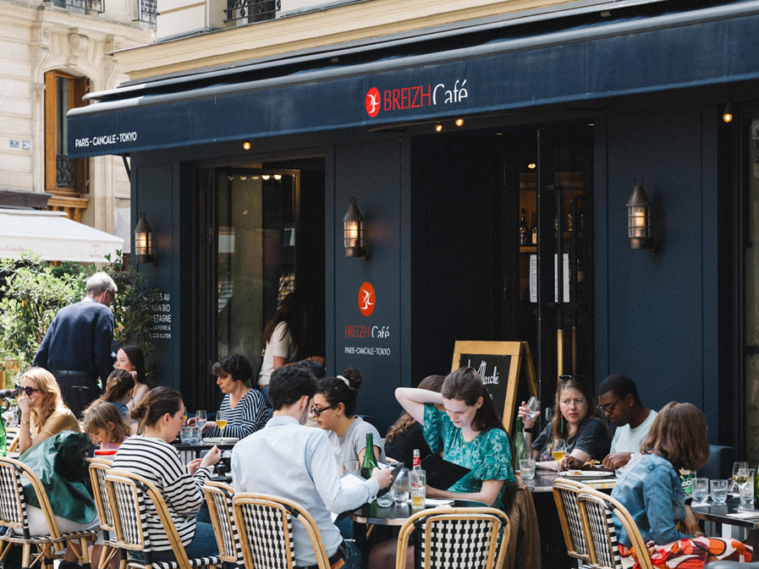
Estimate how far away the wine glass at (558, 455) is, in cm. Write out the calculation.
Endpoints: (560, 437), (557, 470)
Physical span ≈ 21.5 cm
Span in pixels = √((560 − 557)² + (470 − 437)²) = 33 px
Focal length ≈ 1400 px
Distance = focal length × physical span / span in pixels = 1400 × 21.5 / 33 = 912.1 cm
